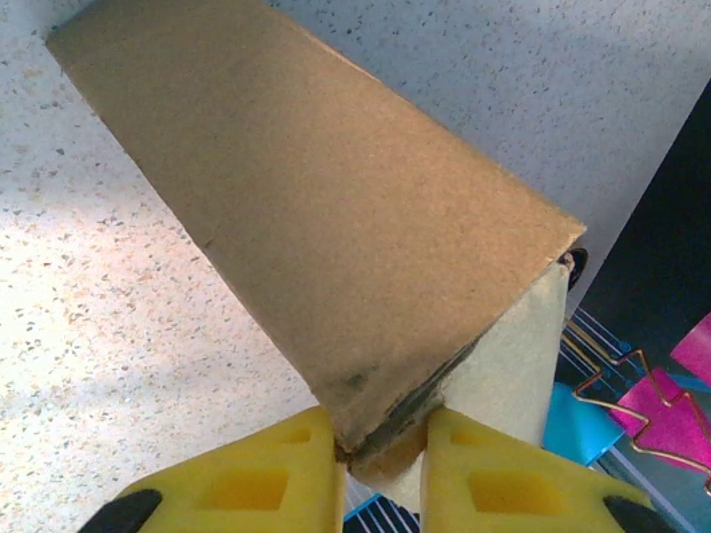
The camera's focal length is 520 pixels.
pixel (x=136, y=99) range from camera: 130 mm
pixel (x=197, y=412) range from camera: 356 mm
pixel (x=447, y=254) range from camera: 83 mm
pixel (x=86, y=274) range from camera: 228 mm
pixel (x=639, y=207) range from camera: 616 mm
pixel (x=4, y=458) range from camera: 277 mm
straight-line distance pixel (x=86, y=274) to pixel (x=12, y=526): 200 mm
